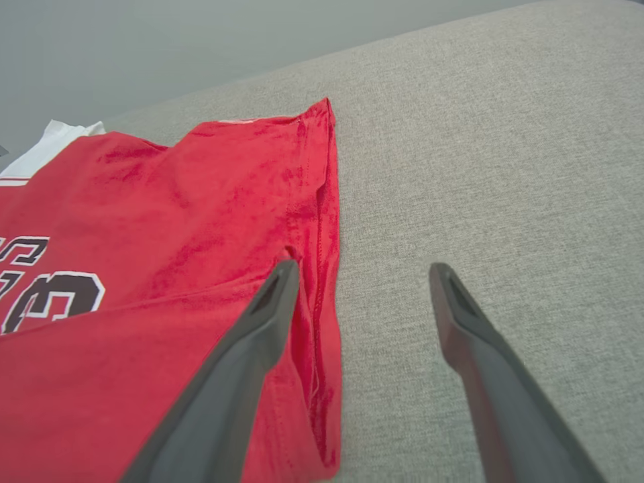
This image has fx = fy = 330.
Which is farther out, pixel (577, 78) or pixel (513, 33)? pixel (513, 33)
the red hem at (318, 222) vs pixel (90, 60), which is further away pixel (90, 60)
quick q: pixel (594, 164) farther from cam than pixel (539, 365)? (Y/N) Y
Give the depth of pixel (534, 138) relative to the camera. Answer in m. 0.194
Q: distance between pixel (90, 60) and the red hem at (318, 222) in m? 0.606
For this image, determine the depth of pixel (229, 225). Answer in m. 0.214
